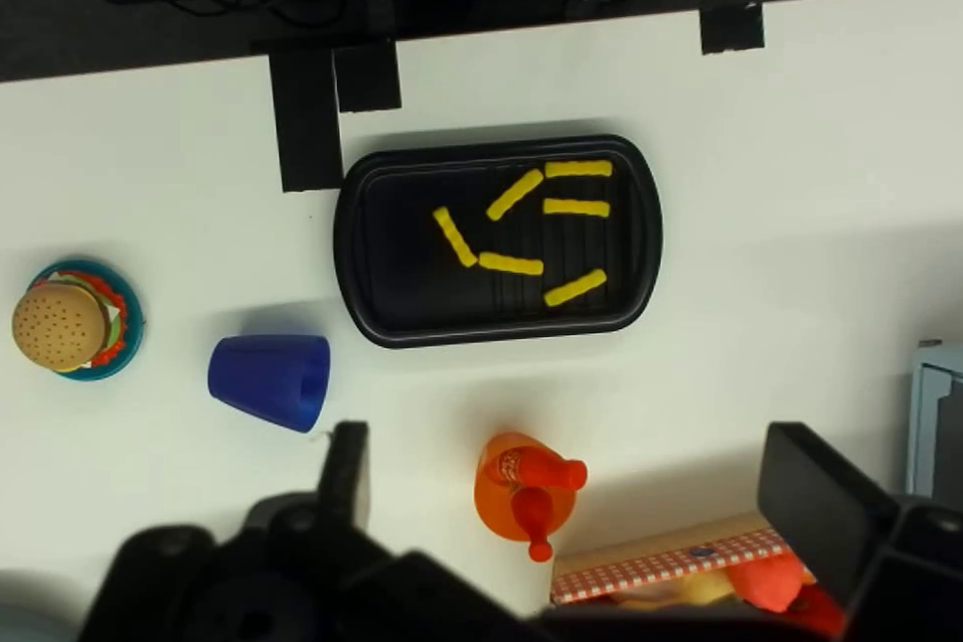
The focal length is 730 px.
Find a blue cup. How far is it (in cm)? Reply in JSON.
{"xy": [270, 369], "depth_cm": 55.0}
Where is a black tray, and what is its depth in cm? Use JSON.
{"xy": [424, 302], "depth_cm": 59.8}
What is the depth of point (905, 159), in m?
0.591
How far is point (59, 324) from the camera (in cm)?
53.9
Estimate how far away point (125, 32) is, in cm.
135.4
